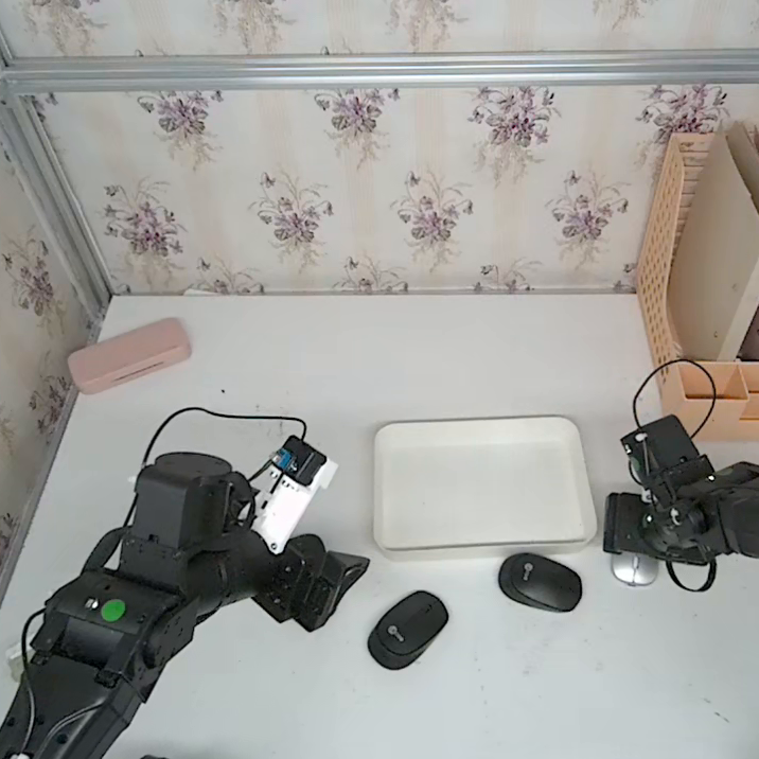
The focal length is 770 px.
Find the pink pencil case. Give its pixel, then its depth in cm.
(112, 359), 111.5 cm
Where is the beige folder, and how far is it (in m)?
(728, 232), 1.003 m
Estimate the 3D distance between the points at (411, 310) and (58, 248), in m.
0.533
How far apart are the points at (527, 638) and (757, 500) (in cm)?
35.7
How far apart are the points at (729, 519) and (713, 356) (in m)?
0.427
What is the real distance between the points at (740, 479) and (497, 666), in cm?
35.3
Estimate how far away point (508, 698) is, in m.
0.841
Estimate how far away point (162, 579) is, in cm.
55.3
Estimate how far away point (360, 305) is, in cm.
126.1
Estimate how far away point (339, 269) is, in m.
1.235
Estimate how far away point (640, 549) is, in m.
0.847
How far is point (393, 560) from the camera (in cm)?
94.1
